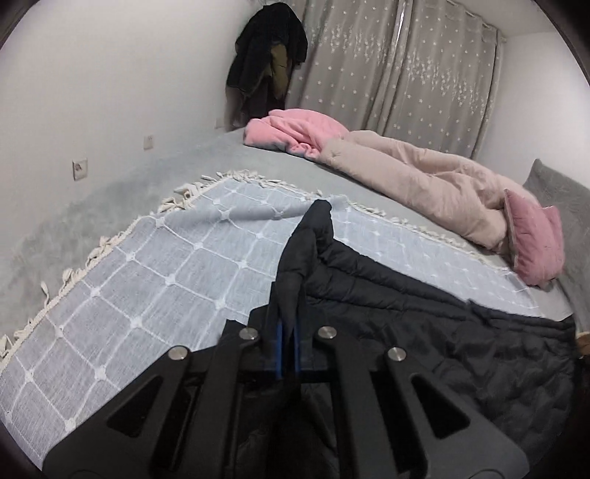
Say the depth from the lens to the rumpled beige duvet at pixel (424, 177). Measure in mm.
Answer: 702
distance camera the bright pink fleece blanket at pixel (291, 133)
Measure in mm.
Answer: 830
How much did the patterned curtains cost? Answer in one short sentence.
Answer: The photo can't tell us what the curtains cost.
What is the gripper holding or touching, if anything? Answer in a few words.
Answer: A black quilted jacket
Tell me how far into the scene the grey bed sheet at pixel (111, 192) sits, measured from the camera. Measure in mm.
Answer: 325
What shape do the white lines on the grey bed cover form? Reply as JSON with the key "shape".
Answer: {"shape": "diamond"}
